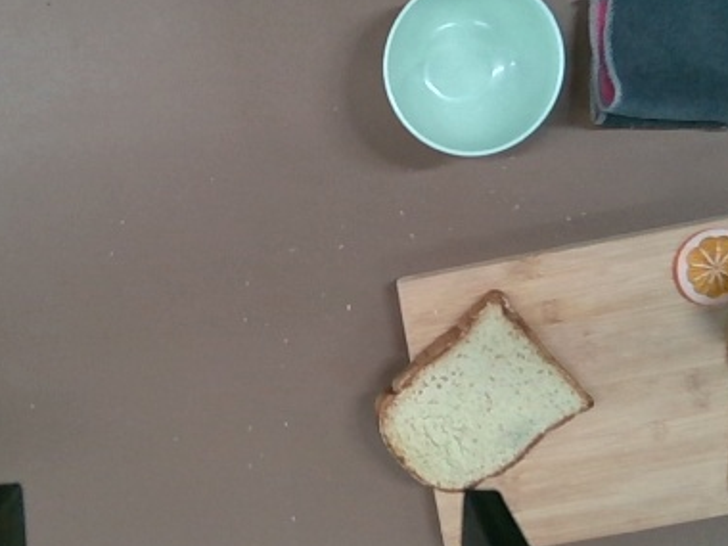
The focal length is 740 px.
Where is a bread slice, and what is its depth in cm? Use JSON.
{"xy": [483, 391], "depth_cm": 55.4}
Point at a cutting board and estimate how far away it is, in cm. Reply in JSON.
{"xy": [642, 462], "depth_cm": 58.1}
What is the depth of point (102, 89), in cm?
55.6
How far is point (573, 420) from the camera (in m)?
0.578
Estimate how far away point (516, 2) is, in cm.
49.3
